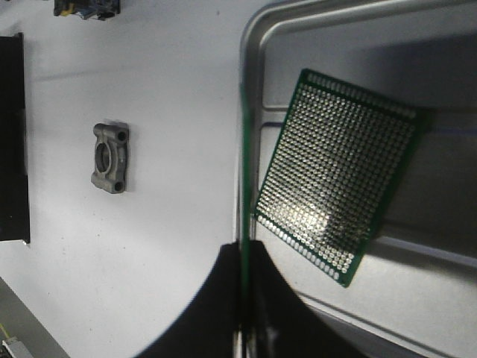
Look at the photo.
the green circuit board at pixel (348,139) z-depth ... 156 mm
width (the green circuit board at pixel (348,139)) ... 60 mm
